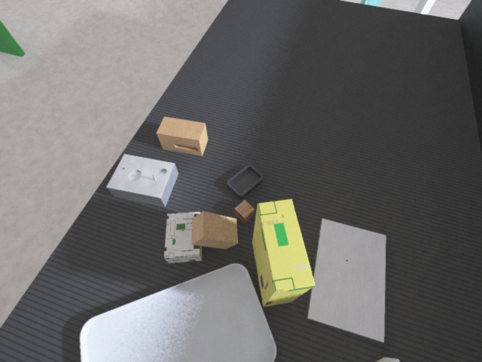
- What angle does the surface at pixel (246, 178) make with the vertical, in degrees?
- Approx. 90°.
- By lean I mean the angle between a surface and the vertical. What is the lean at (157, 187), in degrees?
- Approx. 90°.
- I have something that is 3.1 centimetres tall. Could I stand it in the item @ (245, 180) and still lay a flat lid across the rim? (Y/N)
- N.
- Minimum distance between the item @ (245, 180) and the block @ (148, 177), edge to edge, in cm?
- Approx. 13.5 centimetres.
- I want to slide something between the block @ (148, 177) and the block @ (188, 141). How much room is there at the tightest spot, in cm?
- Approx. 6.7 centimetres.
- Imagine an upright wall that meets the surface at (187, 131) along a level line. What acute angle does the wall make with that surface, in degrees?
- Approx. 90°.
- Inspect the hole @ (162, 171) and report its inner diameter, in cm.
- Approx. 1.9 centimetres.
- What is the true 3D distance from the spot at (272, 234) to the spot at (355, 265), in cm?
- Approx. 27.6 centimetres.
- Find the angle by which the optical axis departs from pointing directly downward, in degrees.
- Approx. 31°.
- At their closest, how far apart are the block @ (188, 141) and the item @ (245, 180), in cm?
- Approx. 11.5 centimetres.
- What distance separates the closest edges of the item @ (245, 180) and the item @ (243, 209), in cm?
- Approx. 2.0 centimetres.
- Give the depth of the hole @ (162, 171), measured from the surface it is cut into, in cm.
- Approx. 1.1 centimetres.
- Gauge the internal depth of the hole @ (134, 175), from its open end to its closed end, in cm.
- Approx. 0.7 centimetres.
